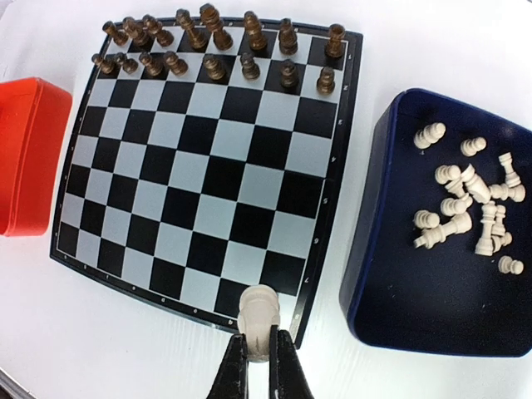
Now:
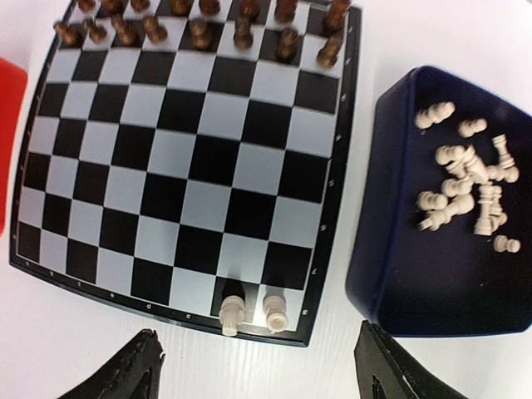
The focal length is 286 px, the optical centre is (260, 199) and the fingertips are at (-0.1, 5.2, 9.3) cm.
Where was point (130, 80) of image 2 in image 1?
[156, 107]
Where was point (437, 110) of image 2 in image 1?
[430, 131]
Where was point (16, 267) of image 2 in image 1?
[55, 259]
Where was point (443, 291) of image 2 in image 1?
[438, 309]
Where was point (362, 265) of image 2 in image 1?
[349, 277]
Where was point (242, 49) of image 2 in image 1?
[250, 80]
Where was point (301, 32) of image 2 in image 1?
[303, 61]
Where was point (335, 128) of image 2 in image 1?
[331, 150]
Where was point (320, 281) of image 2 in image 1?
[311, 289]
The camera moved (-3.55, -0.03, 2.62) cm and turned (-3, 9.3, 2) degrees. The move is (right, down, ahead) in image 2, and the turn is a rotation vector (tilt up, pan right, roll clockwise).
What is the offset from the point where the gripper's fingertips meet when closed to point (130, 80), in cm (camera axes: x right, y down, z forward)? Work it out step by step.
In image 1: (156, 107)
Lens distortion: too large to triangulate
Depth ≈ 19.4 cm
Right of the camera ≈ -10.1 cm
Down from the camera ≈ -9.3 cm
From the fingertips = (right, down, depth) - fingertips = (-10.1, -9.3, 19.4) - (-0.1, 5.2, 9.3) = (-10.0, -14.5, 10.1) cm
Is that point where the fingertips would close? no
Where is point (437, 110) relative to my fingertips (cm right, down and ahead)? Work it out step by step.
In image 1: (430, 131)
Lens distortion: too large to triangulate
Depth ≈ 17.8 cm
Right of the camera ≈ 13.2 cm
Down from the camera ≈ -6.6 cm
From the fingertips = (right, down, depth) - fingertips = (13.2, -6.6, 17.8) - (-0.1, 5.2, 9.3) = (13.3, -11.8, 8.5) cm
Is that point where the fingertips would close? no
